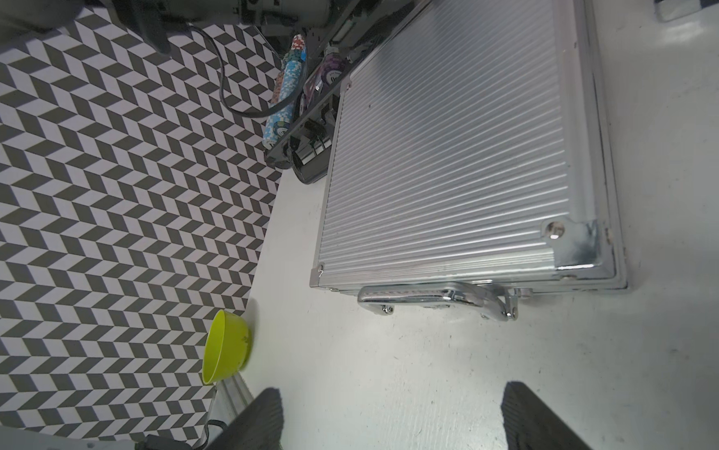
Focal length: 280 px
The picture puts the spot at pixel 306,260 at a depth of 15.2 inches.
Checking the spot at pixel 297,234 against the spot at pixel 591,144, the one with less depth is the spot at pixel 591,144.
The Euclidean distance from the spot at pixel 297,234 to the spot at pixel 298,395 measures 8.2 inches.
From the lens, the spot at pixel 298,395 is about 12.0 inches away.
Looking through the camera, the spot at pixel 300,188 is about 18.5 inches away.
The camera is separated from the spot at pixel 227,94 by 24.0 inches.
